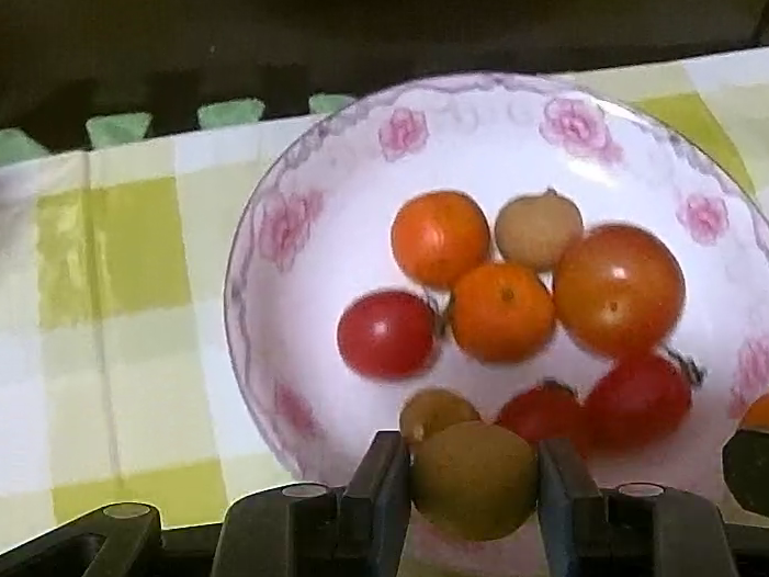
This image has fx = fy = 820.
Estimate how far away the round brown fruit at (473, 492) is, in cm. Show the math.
Actual size ≈ 2.2 cm
Edges: (473, 421), (473, 540)
Apparent size = 540 - 421 = 119 px
Depth = focal length * actual size / apparent size = 820 * 2.2 / 119 = 15.2 cm
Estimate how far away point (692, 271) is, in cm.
28.3
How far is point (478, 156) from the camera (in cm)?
29.7
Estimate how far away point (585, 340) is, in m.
0.246
